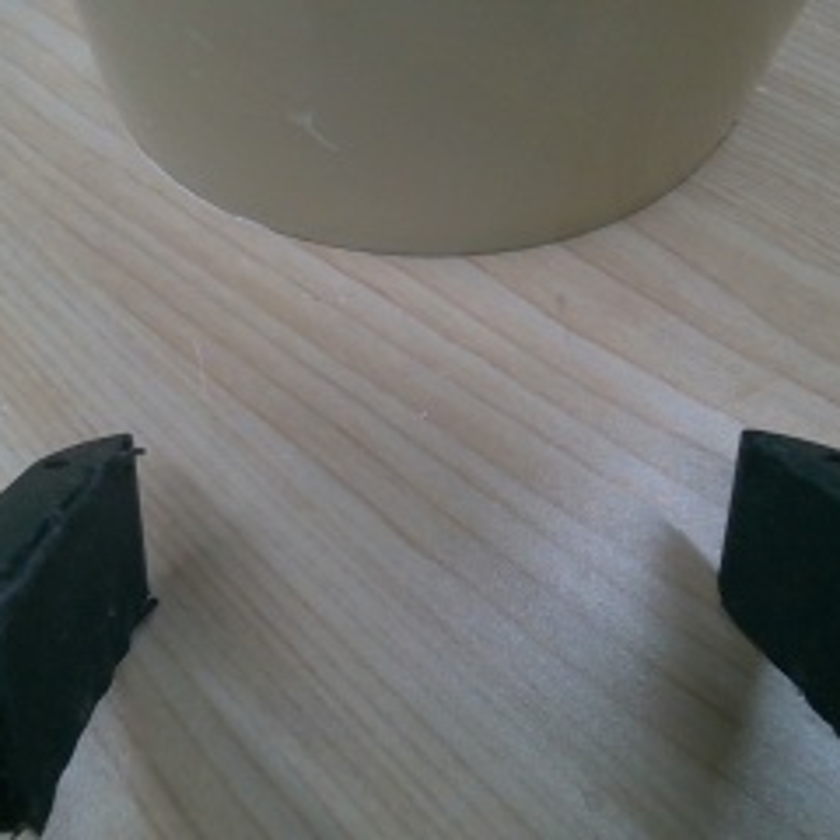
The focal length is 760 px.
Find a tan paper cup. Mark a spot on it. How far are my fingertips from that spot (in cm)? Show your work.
Where the fingertips would meet: at (426, 464), depth: about 11.2 cm
Tan paper cup: at (411, 127), depth: about 10.6 cm
Forward = object depth - fingertip depth = 10.6 - 11.2 = -0.6 cm
Right of the fingertips: about -0.3 cm
Down from the fingertips: about -4.7 cm
Straight-line distance = sqrt(forward^2 + right^2 + down^2) = sqrt((-0.6)^2 + (-0.3)^2 + (-4.7)^2) = 4.7 cm
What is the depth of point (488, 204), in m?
0.119
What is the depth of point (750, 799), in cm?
8.9
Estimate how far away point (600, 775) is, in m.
0.091
